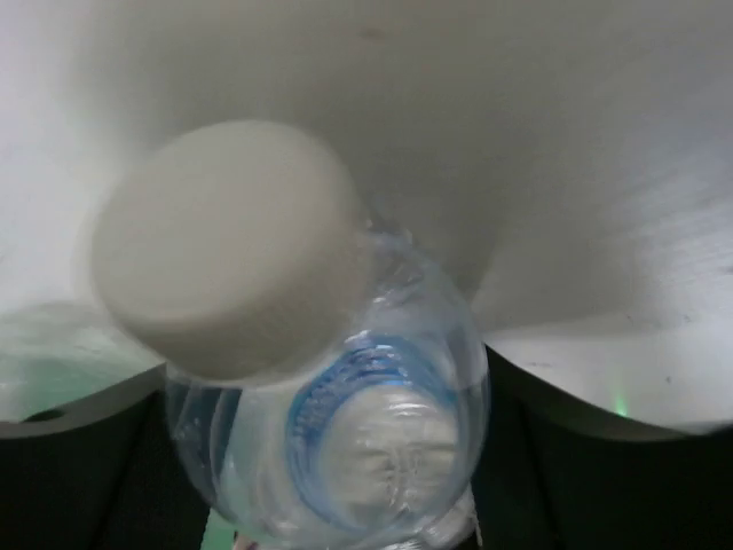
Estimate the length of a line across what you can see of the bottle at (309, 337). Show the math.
Actual span ≈ 7.3 cm
Edge pixels: (167, 409), (441, 272)
Span in pixels = sqrt((441 - 167)^2 + (409 - 272)^2) = 306 px
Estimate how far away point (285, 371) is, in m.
0.11
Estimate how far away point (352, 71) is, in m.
0.07
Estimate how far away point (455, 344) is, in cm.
12.7
